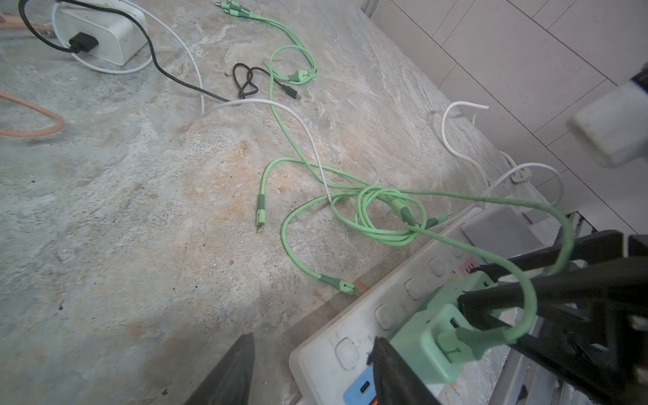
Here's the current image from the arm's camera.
(1) Depth of point x=386, y=369 from the viewer?
Solution: ~7.7 cm
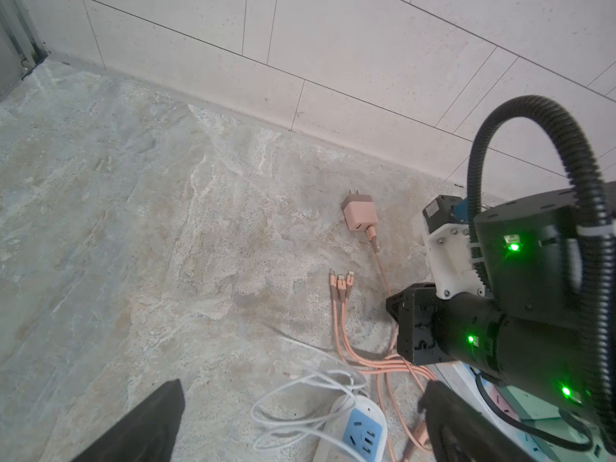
(2) Depth of point x=8, y=178 from the viewer?
Solution: ~28.1 cm
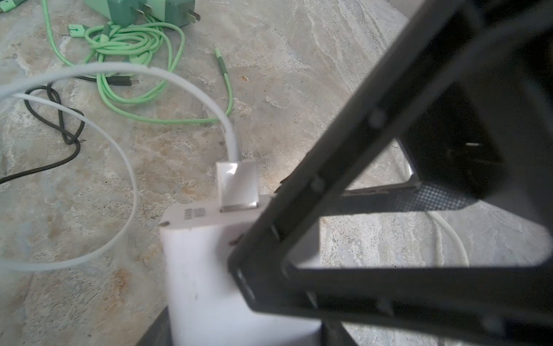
(3) Depth of point x=26, y=63 from the viewer?
Solution: ~20.3 cm
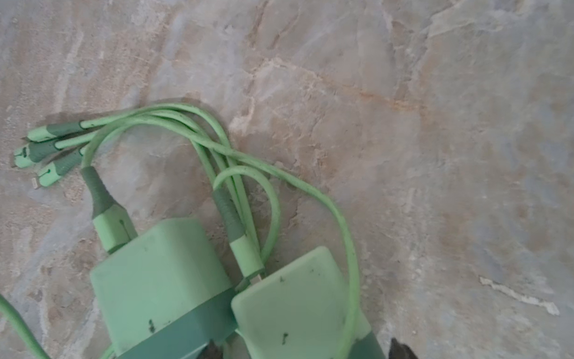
(4) Depth of point x=475, y=17 from the viewer?
Solution: ~12.2 cm
